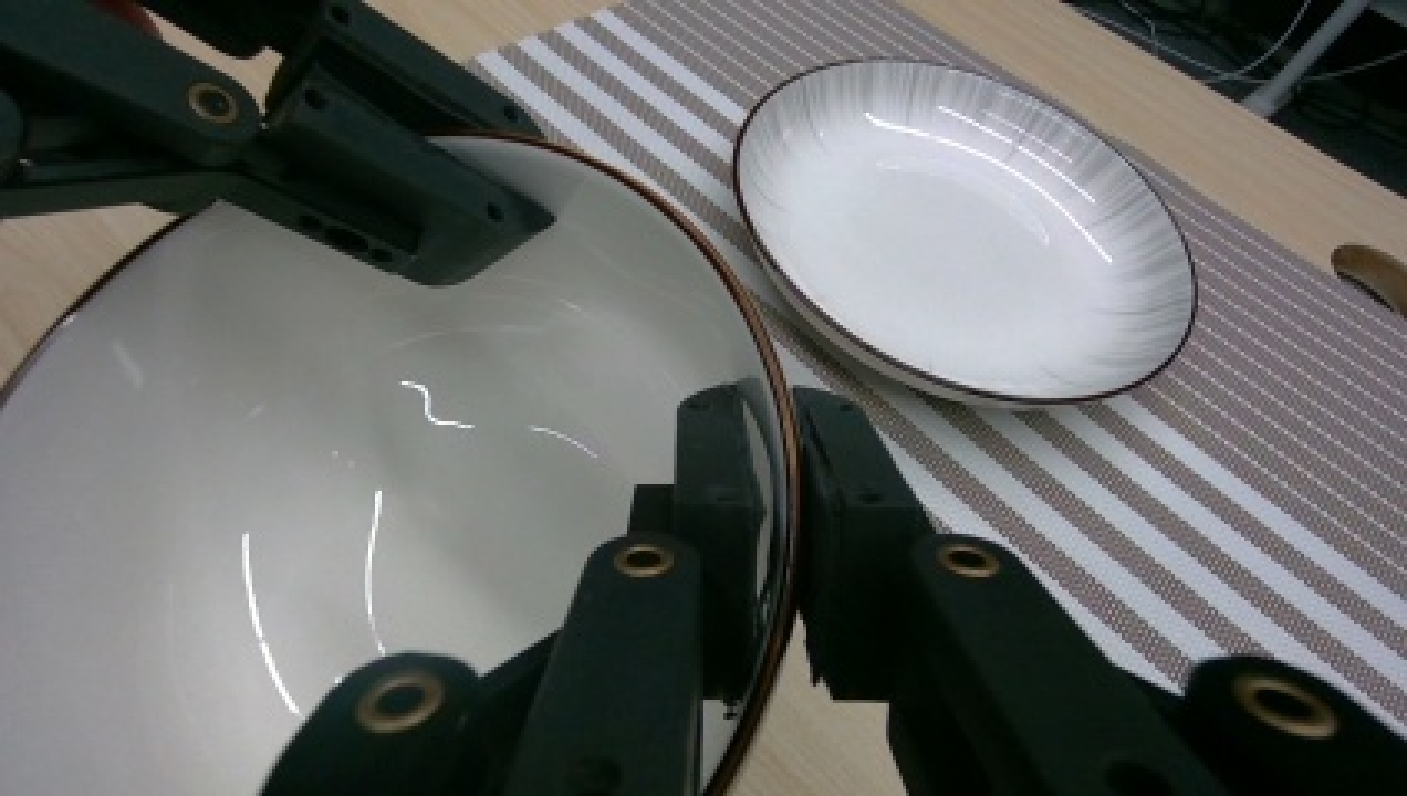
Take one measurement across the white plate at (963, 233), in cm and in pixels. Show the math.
True span ≈ 17.7 cm
Edge pixels: (744, 129), (1180, 347)
Apparent span = √((1180 - 744)² + (347 - 129)²) = 487 px
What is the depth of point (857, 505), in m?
0.069
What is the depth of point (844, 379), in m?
0.261
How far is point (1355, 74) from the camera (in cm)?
167.8
